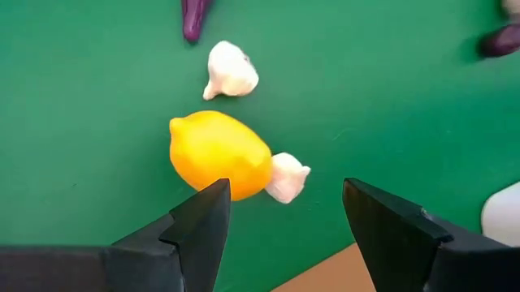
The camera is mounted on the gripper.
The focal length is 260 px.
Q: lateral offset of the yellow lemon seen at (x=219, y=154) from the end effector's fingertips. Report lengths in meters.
About 0.034 m left.
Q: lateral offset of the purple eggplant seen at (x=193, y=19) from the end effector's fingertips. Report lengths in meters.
About 0.055 m left.
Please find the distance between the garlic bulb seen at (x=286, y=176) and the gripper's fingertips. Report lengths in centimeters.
About 7.6 cm from the garlic bulb seen at (x=286, y=176).
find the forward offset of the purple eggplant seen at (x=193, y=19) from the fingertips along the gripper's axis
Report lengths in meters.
Approximately 0.090 m.
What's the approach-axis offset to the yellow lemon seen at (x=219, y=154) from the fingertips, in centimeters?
4.4 cm forward.
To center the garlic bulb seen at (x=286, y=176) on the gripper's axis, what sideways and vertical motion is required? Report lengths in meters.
The in-plane displacement from the gripper axis to the garlic bulb seen at (x=286, y=176) amounts to 0.007 m right and 0.026 m down.
